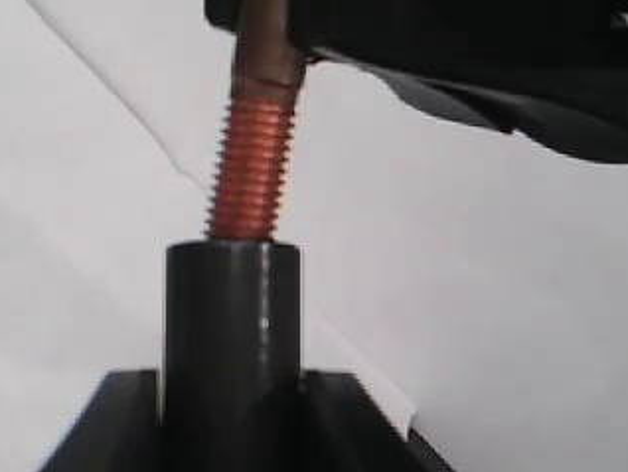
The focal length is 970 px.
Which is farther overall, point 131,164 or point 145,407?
point 131,164

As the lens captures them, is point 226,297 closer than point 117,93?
Yes

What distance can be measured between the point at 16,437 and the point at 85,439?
0.383m

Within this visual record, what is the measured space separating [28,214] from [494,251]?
316 mm

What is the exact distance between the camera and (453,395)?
2.413 ft

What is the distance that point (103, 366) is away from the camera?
53.1cm

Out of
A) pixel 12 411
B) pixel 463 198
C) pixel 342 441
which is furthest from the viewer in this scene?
pixel 463 198

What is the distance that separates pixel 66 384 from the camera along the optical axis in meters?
0.500

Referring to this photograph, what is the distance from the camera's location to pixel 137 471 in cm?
9.4

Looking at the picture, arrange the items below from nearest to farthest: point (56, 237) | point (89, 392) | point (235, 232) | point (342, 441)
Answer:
point (342, 441), point (235, 232), point (89, 392), point (56, 237)

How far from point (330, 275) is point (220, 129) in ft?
0.450

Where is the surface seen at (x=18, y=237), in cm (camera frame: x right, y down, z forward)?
(-16.9, 0.1, 54.7)

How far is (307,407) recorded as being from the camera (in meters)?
0.108

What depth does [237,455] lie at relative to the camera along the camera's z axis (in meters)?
0.110

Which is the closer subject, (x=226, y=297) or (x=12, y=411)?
(x=226, y=297)

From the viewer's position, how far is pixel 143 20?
71.0cm

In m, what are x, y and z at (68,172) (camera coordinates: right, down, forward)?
(-0.161, -0.041, 0.628)

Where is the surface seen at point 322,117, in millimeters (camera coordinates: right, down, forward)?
(6, -85, 698)

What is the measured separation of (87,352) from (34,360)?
41mm

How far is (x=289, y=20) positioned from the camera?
0.120 metres

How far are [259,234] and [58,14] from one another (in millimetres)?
661

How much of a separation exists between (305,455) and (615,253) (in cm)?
58.8

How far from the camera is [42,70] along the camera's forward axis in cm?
68.9
